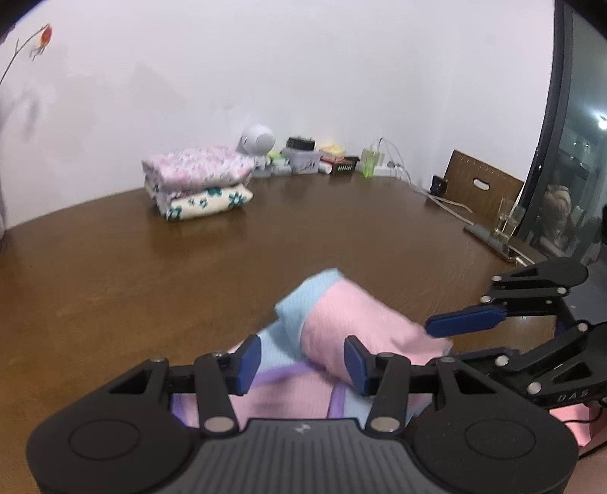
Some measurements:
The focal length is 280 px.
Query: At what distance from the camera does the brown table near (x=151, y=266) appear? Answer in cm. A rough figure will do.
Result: Roughly 32 cm.
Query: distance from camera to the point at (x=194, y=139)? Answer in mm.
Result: Roughly 587 mm.
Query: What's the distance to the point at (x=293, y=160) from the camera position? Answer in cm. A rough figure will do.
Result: Roughly 75 cm.
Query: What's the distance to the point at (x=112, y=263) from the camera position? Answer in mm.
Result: Roughly 305 mm.
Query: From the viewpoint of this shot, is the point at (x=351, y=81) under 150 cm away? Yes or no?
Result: Yes.
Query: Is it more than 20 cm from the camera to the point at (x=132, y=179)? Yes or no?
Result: Yes.
